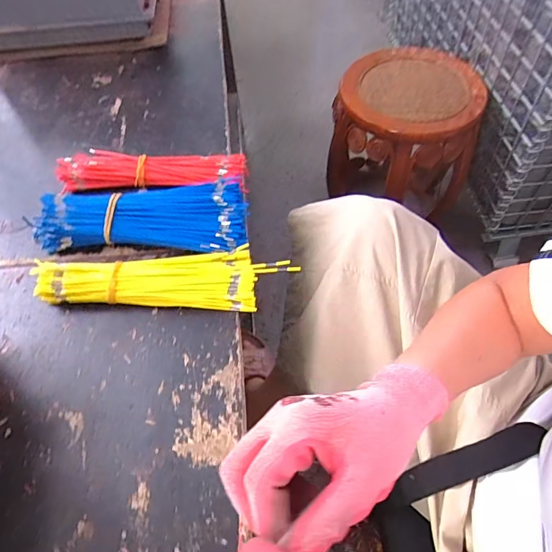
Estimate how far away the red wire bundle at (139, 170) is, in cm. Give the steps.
Edge pixels: (55, 171), (247, 167)
True size ≈ 25.5 cm
Apparent size = √((247 - 55)² + (171 - 167)²) = 192 px
Focal length ≈ 420 px
Depth = focal length · true size / apparent size = 420 · 25.5 / 192 = 55.8 cm
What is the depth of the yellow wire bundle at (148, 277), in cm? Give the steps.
Edge pixels: (29, 272), (298, 272)
True size ≈ 30.1 cm
Apparent size = 298 - 29 = 269 px
Depth = focal length · true size / apparent size = 420 · 30.1 / 269 = 47.0 cm
